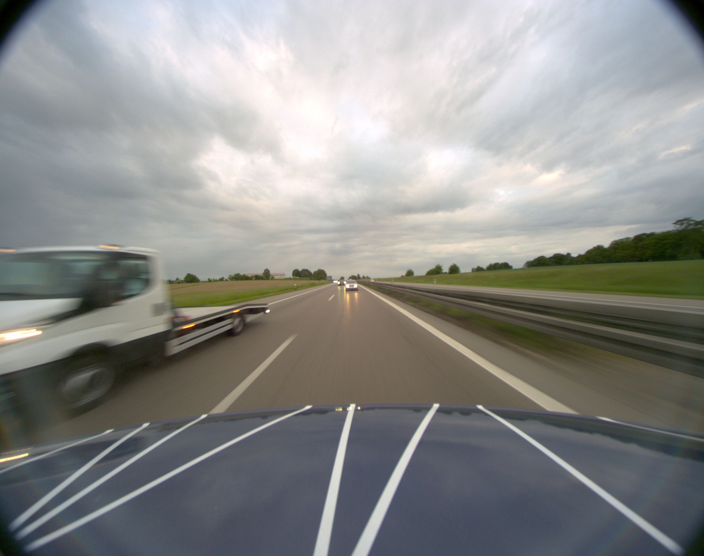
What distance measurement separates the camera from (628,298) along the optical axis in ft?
51.5

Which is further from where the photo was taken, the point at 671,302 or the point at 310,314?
the point at 671,302

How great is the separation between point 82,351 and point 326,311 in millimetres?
9966

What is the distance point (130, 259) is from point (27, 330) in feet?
4.62

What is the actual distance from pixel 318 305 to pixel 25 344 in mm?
13296

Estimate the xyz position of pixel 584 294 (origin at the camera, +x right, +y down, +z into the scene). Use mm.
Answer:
(17467, 1078, 18675)

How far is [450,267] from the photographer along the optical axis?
76.0m

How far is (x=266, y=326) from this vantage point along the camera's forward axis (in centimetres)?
910

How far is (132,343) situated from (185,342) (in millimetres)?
1536

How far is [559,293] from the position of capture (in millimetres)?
20559

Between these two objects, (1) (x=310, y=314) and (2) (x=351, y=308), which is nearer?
(1) (x=310, y=314)

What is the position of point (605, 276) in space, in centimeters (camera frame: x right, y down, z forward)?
(2445, -38, 2401)

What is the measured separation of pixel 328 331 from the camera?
789 cm

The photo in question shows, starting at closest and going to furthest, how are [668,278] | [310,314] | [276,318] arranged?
[276,318] < [310,314] < [668,278]

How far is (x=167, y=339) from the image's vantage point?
432cm

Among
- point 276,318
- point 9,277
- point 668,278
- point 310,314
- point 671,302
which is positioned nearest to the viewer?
point 9,277

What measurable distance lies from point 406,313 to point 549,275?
3058 centimetres

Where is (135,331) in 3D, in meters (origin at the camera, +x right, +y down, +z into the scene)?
(-3.30, 0.76, 3.75)

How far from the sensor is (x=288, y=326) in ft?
29.5

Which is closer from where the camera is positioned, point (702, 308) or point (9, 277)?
point (9, 277)

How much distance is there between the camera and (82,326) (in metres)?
3.04

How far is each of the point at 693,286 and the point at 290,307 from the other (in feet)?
84.4

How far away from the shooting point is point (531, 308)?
526 centimetres
